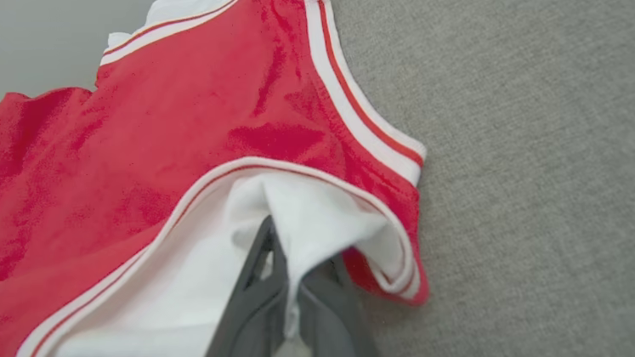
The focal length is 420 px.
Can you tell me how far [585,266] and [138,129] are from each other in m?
0.220

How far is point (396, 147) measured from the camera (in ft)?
0.556

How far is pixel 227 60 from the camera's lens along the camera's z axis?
235 millimetres

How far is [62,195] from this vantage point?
9.41 inches

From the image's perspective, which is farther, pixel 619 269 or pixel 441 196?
pixel 441 196

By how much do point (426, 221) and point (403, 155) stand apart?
28 millimetres

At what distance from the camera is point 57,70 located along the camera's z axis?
69.4 cm

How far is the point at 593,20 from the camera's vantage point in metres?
0.169

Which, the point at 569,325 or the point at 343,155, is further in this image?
the point at 343,155

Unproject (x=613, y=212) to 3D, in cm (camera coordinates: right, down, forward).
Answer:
(8.9, 1.0, 13.1)

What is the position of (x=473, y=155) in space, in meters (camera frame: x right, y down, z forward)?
(0.058, -0.008, 0.159)

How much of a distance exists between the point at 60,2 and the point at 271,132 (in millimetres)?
624

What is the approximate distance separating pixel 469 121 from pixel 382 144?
3.5 centimetres

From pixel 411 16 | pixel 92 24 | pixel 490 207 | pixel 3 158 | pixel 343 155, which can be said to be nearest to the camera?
pixel 490 207

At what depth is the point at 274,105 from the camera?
7.66 inches

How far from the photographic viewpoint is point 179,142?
0.213 m

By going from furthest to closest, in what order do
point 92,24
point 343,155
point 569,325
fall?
1. point 92,24
2. point 343,155
3. point 569,325

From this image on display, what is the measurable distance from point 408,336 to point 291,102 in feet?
0.362

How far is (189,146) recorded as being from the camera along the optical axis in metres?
0.207

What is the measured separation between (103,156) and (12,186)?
0.084 meters

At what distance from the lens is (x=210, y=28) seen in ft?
0.866

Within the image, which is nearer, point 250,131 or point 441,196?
point 441,196

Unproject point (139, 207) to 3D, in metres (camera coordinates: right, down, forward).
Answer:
(-0.087, 0.015, 0.201)
